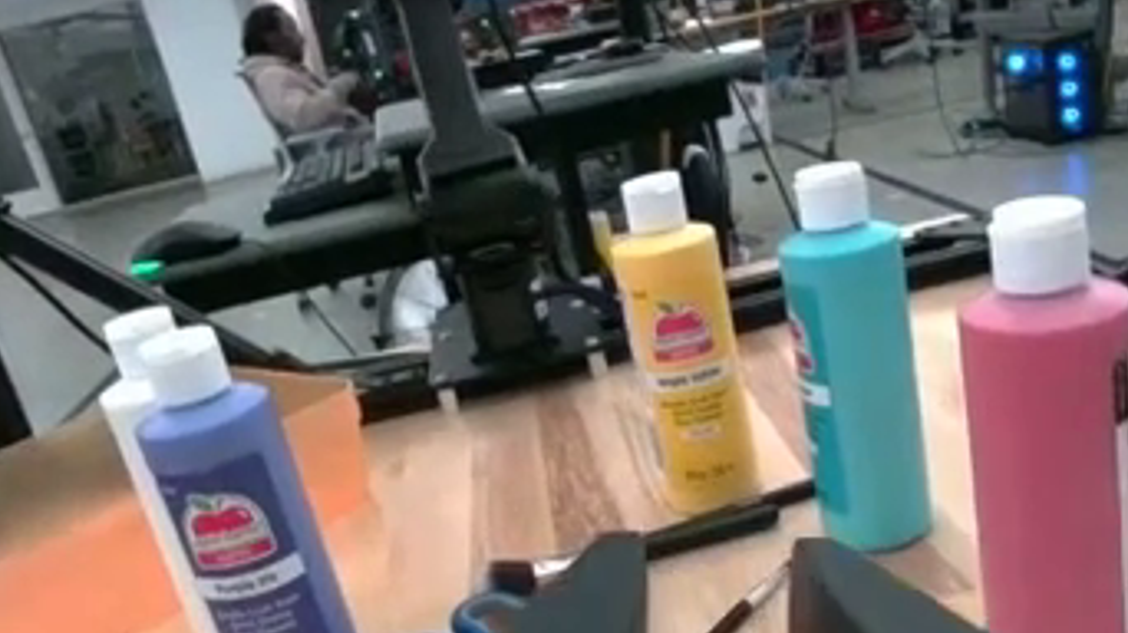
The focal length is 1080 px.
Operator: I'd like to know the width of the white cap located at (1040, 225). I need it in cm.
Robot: 2.7cm
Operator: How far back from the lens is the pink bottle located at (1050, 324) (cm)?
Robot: 29.9cm
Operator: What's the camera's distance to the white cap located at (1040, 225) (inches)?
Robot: 11.9in
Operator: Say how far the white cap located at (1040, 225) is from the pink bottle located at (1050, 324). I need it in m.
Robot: 0.028m
